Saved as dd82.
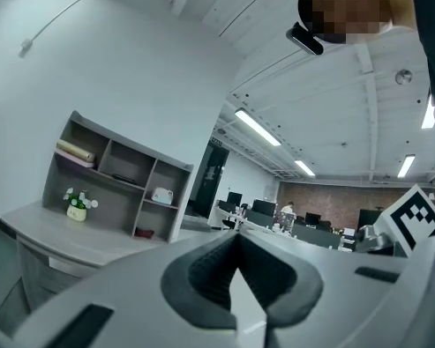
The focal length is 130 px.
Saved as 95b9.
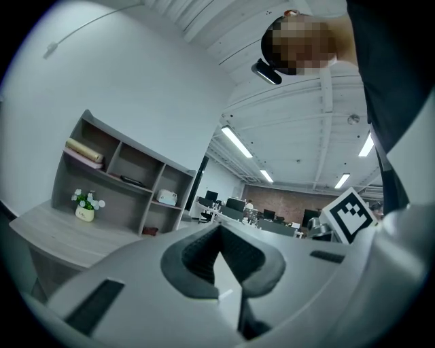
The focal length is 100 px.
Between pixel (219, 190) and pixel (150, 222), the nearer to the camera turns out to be pixel (150, 222).
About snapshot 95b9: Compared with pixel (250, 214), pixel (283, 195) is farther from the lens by 2.10 metres.
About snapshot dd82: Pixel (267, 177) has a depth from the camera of 5.32 metres.
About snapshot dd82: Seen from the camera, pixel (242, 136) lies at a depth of 3.43 metres.
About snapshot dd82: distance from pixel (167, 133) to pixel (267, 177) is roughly 5.04 metres
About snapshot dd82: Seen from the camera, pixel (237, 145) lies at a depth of 4.36 metres.
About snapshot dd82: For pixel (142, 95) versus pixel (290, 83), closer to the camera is pixel (142, 95).
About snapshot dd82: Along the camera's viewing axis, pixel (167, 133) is 0.97 metres out.
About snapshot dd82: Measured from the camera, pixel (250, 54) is 1.29 metres away.
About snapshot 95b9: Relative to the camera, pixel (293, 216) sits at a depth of 4.02 metres.
